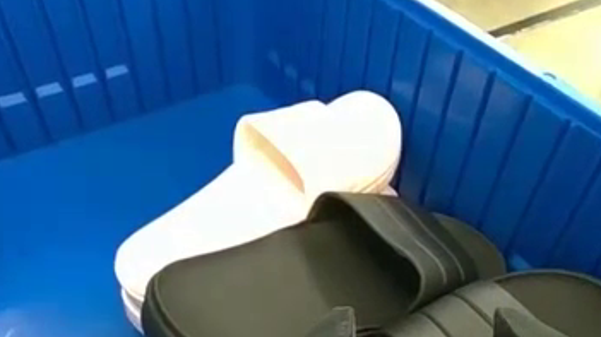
Query: Which direction in the image, down or up, should the pink slides at (302, 153) be moved toward the black slides at (351, 272)?
Result: Down
Query: Which sideways direction should the gripper take to stay clear of the pink slides at (302, 153)?
Result: Right
Query: The gripper should back off from the black slides at (351, 272); which way should it move sideways?
Result: Right
Query: Would advancing the gripper 220 mm along its pointing direction leave the fingertips short of the point level with the pink slides at (302, 153)?
Result: Yes
